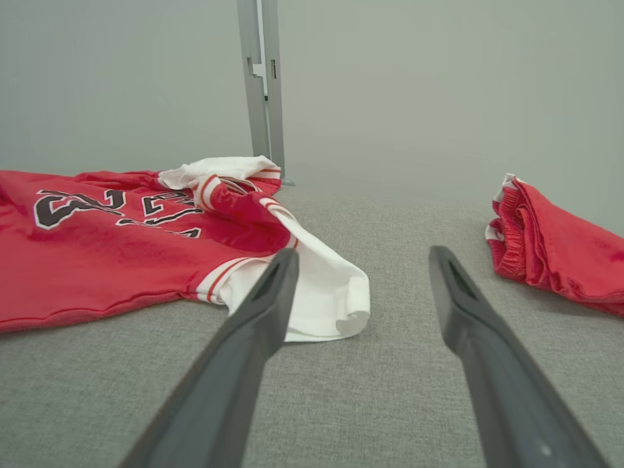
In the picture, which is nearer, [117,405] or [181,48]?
[117,405]

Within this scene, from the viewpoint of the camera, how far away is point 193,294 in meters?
0.262

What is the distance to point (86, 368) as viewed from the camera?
0.731 feet

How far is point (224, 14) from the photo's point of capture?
0.668m

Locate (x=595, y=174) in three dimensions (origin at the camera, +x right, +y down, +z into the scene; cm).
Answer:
(66.2, -13.9, 68.4)

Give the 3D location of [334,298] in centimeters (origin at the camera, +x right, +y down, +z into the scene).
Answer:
(1.8, 5.0, 25.2)

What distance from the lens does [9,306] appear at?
255 millimetres

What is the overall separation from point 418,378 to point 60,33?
0.973m

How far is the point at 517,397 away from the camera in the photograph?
0.188 ft

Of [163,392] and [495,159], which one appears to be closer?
[163,392]

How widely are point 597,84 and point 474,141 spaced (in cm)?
26.2

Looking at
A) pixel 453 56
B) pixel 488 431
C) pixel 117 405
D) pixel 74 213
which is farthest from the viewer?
pixel 453 56

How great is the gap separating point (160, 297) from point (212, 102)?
24.47 inches

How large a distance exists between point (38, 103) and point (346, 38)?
29.85 inches

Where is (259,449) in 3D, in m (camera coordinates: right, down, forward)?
(-0.028, 0.117, 0.180)

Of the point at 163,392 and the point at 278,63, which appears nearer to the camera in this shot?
the point at 163,392

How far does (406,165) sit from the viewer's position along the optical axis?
755 millimetres

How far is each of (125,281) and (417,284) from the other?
9.33 inches

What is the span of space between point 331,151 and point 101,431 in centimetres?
67.4

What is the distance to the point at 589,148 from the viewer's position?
0.658 meters

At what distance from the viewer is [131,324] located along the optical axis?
25.0 centimetres

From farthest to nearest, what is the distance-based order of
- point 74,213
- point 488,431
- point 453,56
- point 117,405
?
point 453,56
point 74,213
point 117,405
point 488,431

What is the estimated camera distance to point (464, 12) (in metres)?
0.583
